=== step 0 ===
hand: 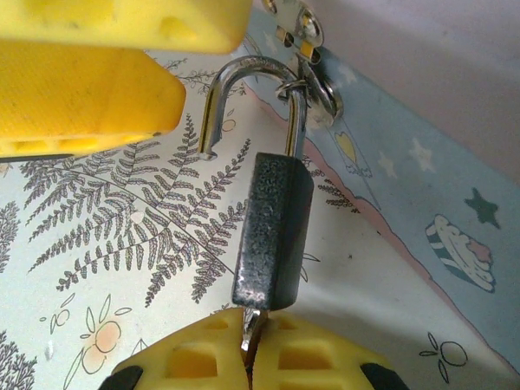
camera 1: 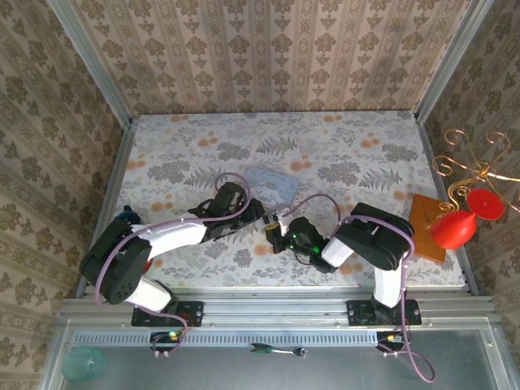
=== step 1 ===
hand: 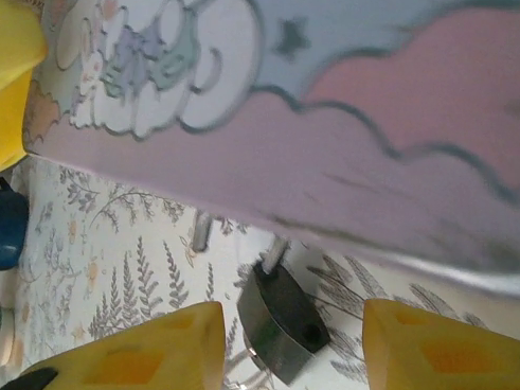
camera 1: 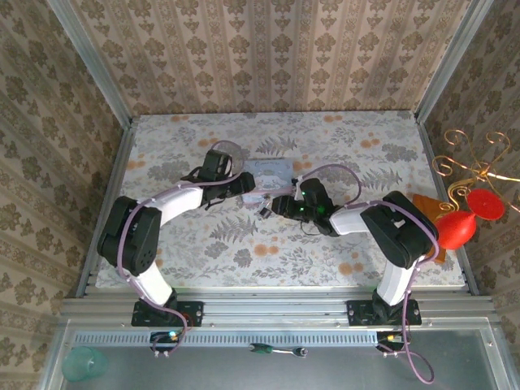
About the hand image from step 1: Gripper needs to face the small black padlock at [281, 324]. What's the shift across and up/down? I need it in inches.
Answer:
0.1 inches left / 0.8 inches down
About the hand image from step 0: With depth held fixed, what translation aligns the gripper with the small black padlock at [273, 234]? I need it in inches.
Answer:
0.2 inches right / 1.4 inches up
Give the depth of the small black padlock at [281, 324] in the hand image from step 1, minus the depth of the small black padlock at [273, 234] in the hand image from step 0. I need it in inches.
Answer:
2.0 inches
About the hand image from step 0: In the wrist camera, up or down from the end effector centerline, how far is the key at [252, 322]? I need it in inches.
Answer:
0.6 inches up
